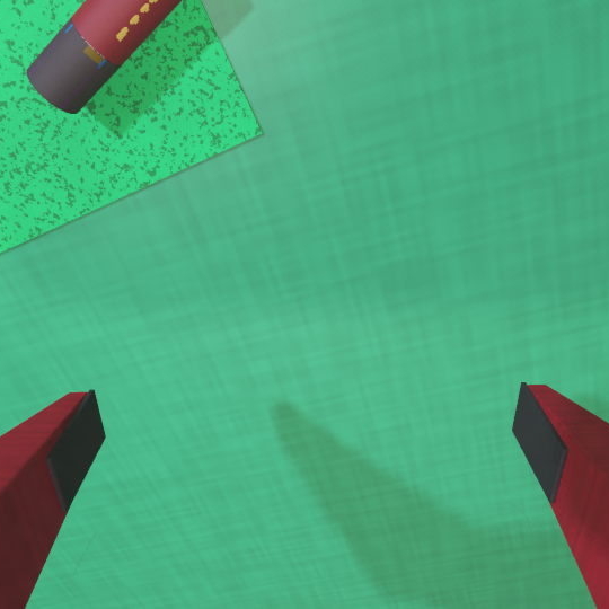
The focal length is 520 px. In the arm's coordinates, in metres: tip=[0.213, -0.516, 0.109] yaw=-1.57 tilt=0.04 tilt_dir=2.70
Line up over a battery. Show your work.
Battery: at (94, 49)
Where the gripper would land: (312, 305)
Offset right in the image ≈ -0.049 m
Offset up in the image ≈ 0.077 m
Image right, in the arm's axes = (cos(yaw), sin(yaw)) = (cos(-1.57), sin(-1.57)) = (0.001, -1.000)
Image up, in the arm's axes = (-sin(yaw), cos(yaw)) = (1.000, 0.001)
Move = offset right · image right + offset up · image up = -0.049 · (0.001, -1.000) + 0.077 · (1.000, 0.001) = (0.077, 0.049) m
Goal = tip + move = (0.213, -0.516) + (0.077, 0.049) = (0.290, -0.467) m
Distance to move = √(0.077² + 0.049²) = 0.091 m
Lined up to begin with (within 0.02 m)? 0.091 ≥ 0.02, so no
